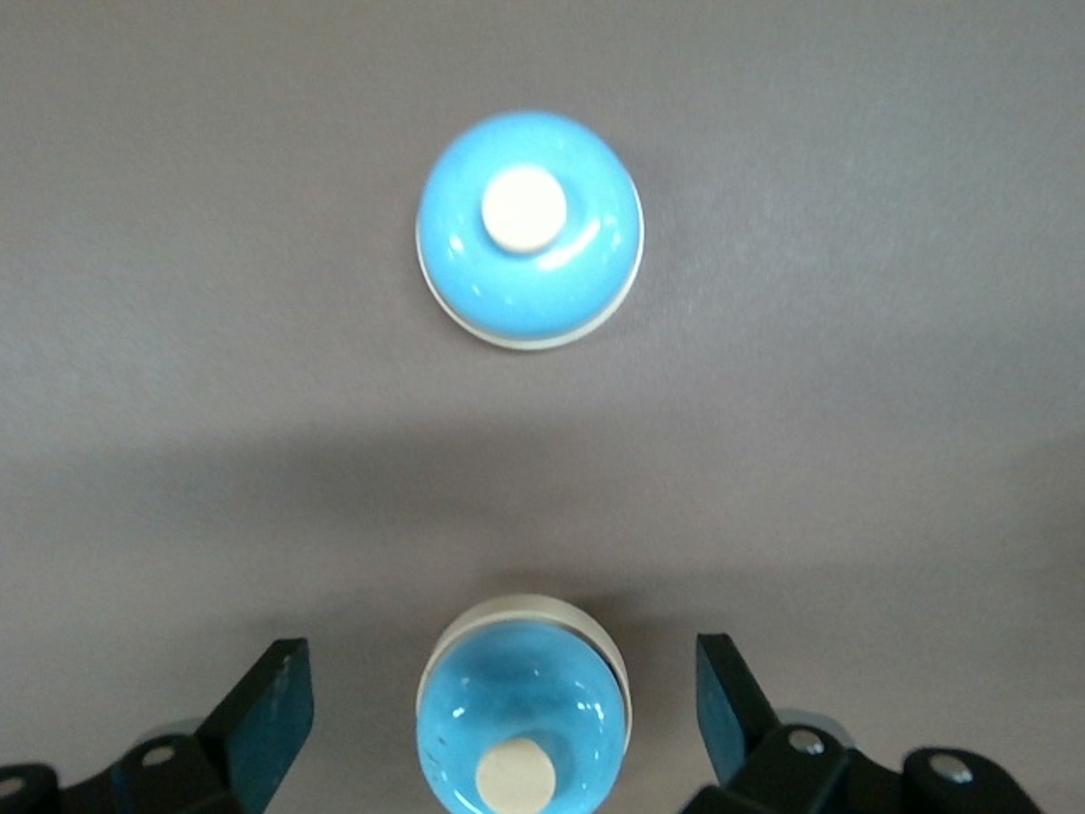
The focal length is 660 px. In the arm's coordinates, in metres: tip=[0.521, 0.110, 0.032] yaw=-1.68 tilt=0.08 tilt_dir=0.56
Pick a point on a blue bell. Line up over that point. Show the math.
Blue bell: pixel (523, 713)
Spot straight below the gripper: (509, 624)
Gap right in the picture ≈ 0.005 m
Gap up in the picture ≈ -0.016 m
Picture right, in the arm's axes = (cos(yaw), sin(yaw)) = (cos(-1.68), sin(-1.68)) = (-0.109, -0.994)
Picture up, in the arm's axes = (-sin(yaw), cos(yaw)) = (0.994, -0.109)
Move = gap right * picture right + gap up * picture up = 0.005 * (-0.109, -0.994) + (-0.016) * (0.994, -0.109) = (-0.016, -0.003) m
New position = tip + move = (0.521, 0.110) + (-0.016, -0.003) = (0.505, 0.107) m
Length of the move = sqrt((-0.016)^2 + (-0.003)^2) = 0.016 m
Lined up to begin with (within 0.02 m)? 0.016 < 0.02, so yes
